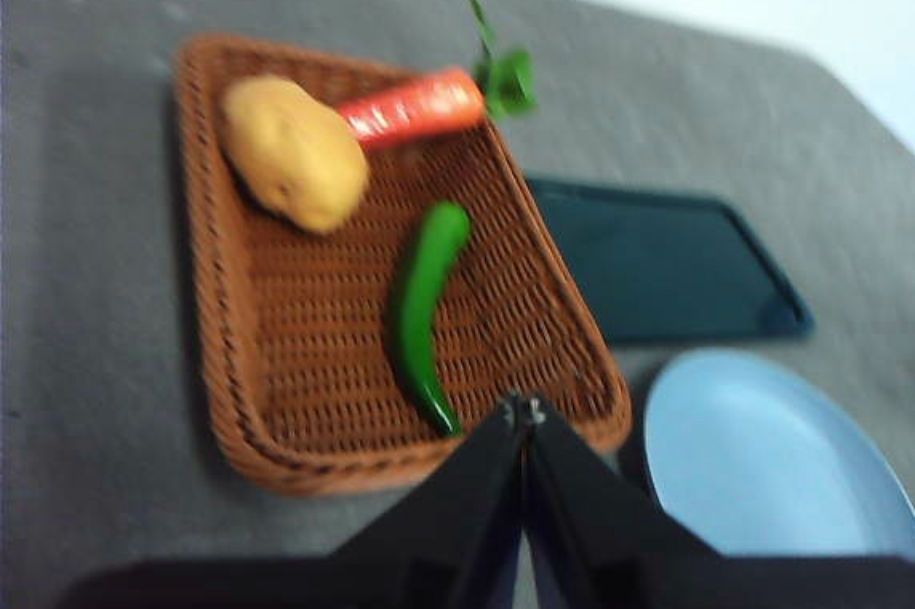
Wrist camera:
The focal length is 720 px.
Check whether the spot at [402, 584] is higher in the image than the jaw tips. No.
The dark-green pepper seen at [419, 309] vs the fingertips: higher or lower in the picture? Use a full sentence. In the picture, the dark-green pepper seen at [419, 309] appears higher than the fingertips.
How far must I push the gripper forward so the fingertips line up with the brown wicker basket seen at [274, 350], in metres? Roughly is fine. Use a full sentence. Ignoring sideways offset, the brown wicker basket seen at [274, 350] is ahead of the fingertips along the gripper's axis by 0.20 m.
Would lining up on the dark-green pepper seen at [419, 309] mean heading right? No
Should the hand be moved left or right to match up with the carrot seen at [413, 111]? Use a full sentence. For alignment with the carrot seen at [413, 111], the direction of travel is left.
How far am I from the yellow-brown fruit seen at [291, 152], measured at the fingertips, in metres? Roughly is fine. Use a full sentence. From the fingertips, the distance to the yellow-brown fruit seen at [291, 152] comes to 0.29 m.
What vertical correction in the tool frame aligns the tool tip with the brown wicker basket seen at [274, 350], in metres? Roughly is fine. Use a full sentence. The up/down offset of the brown wicker basket seen at [274, 350] from the tool axis, in the gripper frame, is 0.09 m down.
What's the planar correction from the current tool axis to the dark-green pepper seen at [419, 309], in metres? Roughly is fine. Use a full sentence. The in-plane displacement from the gripper axis to the dark-green pepper seen at [419, 309] amounts to 0.06 m left and 0.08 m down.
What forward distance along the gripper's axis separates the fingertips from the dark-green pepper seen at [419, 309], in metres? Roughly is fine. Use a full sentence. The forward distance from the fingertips along the gripper's pointing direction to the dark-green pepper seen at [419, 309] is 0.24 m.
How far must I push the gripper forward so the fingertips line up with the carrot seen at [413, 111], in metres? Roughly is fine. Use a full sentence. Looking down the gripper's axis, the fingertips are behind the carrot seen at [413, 111] by 0.35 m.
